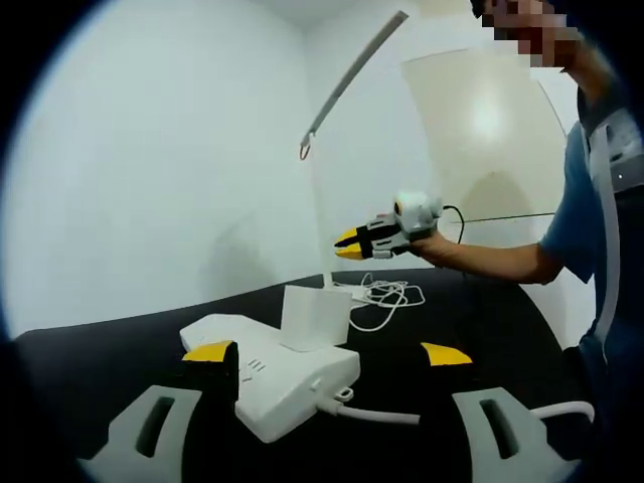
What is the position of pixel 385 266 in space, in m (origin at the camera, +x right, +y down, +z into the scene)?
(0.217, 0.069, 0.776)

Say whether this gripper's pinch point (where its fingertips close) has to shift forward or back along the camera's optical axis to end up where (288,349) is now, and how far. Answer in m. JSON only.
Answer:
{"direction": "forward", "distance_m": 0.030}

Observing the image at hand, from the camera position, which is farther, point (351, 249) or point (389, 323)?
point (351, 249)

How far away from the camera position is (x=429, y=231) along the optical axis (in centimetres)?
33.1

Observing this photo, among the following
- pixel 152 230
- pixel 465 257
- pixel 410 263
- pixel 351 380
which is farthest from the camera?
pixel 410 263

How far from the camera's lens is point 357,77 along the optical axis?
2.378 ft

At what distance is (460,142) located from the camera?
527 mm

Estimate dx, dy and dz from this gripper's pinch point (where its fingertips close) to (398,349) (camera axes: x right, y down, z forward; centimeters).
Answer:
(7.7, 5.6, 7.1)

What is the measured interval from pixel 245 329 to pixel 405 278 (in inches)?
18.79

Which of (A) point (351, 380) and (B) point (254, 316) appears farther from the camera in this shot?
(B) point (254, 316)

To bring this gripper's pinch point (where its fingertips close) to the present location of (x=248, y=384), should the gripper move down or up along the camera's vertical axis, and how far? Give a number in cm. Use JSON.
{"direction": "down", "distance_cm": 3.9}

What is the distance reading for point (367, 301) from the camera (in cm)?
37.5

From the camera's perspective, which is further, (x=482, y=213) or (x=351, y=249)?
(x=482, y=213)

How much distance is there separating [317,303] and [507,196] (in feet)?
2.15

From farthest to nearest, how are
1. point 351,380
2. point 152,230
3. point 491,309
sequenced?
1. point 152,230
2. point 491,309
3. point 351,380

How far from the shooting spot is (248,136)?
2.066 feet

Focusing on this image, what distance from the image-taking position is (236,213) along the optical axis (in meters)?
0.60

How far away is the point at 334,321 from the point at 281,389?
3.27 inches

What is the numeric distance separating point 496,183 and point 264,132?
2.680 feet

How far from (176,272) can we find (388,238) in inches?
19.88

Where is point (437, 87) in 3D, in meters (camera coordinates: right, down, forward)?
(0.394, -0.581, 0.525)

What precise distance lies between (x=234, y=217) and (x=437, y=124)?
0.73 meters

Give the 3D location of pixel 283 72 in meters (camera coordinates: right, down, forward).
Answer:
(-0.221, -0.862, 0.765)

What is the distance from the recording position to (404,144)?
2.158 ft

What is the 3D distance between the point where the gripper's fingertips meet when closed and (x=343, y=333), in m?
0.07

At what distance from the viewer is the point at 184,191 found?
46.3cm

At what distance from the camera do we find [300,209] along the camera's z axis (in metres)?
0.82
